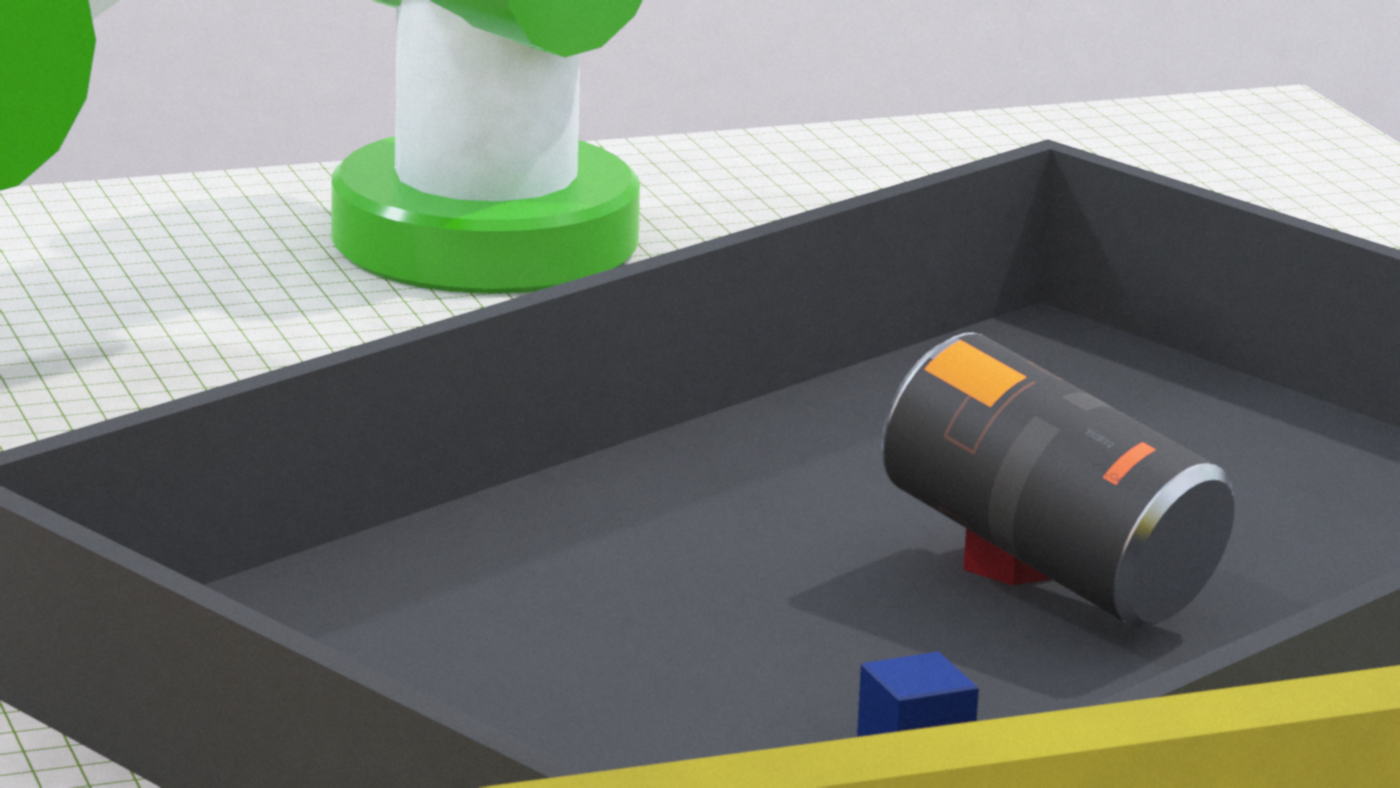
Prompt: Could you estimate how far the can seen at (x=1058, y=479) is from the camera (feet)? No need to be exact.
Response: Around 5 feet

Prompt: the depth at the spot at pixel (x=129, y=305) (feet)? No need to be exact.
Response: Around 6 feet

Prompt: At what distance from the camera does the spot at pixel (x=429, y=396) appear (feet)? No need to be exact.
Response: Around 5 feet

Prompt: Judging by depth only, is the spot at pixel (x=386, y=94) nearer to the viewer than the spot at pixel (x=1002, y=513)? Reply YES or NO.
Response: NO

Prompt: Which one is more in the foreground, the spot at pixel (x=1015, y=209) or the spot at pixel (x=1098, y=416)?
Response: The spot at pixel (x=1098, y=416)

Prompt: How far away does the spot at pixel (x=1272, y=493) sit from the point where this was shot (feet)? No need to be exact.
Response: Around 5 feet

